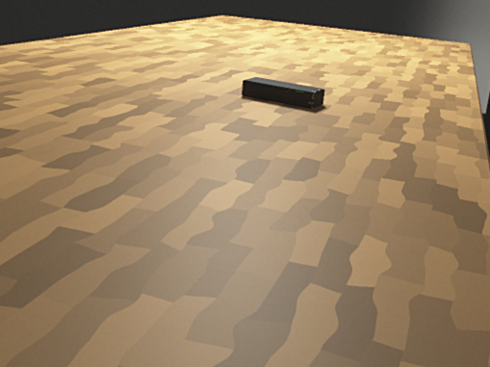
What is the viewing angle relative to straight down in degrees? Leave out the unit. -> 70
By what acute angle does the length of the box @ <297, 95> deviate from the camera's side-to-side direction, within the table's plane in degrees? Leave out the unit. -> 29
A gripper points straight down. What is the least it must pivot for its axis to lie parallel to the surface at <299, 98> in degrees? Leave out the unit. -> 0
